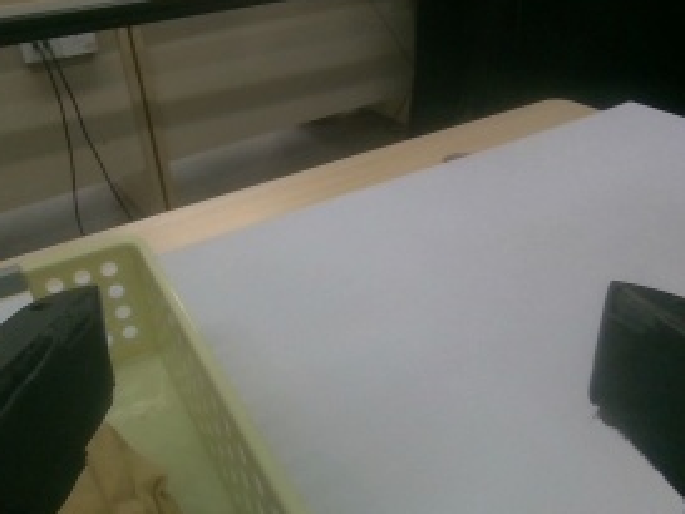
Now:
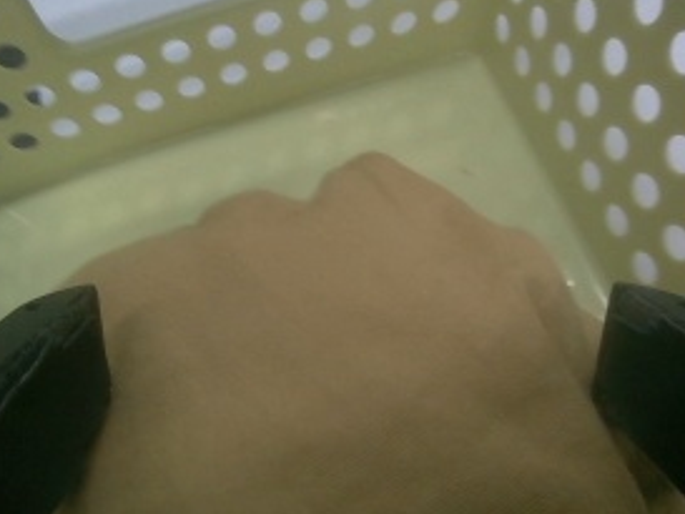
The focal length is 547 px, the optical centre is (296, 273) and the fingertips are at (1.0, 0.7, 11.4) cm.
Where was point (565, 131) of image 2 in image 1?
[201, 407]
